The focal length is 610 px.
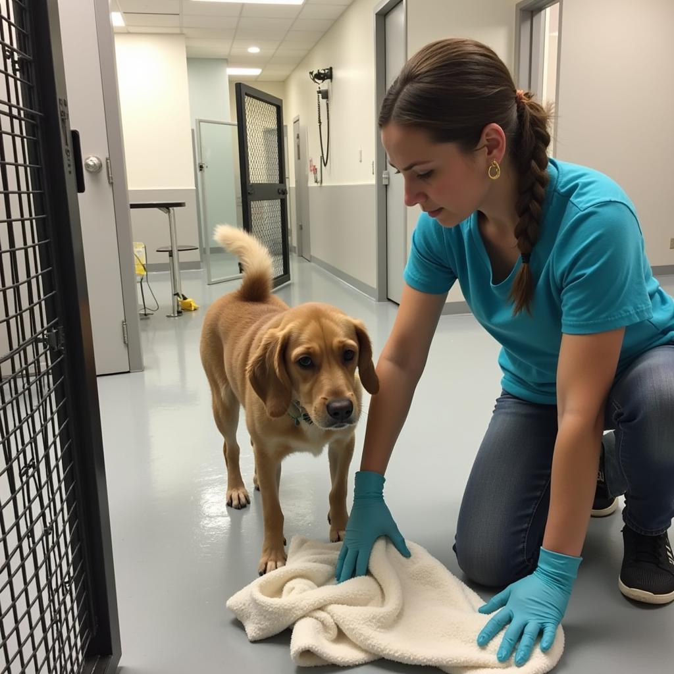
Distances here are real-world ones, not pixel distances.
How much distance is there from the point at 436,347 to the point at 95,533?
2.75 m

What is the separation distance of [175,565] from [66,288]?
2.81 feet

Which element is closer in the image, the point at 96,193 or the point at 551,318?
the point at 551,318

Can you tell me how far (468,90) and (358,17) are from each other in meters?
5.17

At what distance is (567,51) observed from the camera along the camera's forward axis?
4.39m

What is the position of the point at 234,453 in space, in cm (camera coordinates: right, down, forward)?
(-30, 35, 182)

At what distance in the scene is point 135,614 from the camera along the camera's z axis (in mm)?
1333

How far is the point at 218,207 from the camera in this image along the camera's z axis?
8.10 metres

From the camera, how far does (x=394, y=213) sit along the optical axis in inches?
192

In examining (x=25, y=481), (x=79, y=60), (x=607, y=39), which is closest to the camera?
(x=25, y=481)

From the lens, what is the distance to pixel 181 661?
1.18 m

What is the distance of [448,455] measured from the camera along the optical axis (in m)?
2.12

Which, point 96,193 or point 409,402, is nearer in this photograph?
point 409,402

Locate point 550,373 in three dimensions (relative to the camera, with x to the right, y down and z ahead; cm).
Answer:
(51, 9, 146)

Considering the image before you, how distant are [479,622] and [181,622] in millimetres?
616

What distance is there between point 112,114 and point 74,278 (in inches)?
92.6

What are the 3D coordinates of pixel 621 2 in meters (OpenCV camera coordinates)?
(2.05, -2.40, 4.42)

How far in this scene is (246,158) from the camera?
5234mm

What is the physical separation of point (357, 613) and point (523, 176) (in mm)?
923

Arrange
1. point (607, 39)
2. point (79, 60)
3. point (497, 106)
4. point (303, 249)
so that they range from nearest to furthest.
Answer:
1. point (497, 106)
2. point (79, 60)
3. point (607, 39)
4. point (303, 249)

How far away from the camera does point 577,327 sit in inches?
45.3

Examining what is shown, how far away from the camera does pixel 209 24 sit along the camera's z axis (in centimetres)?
700

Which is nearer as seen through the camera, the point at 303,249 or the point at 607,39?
the point at 607,39
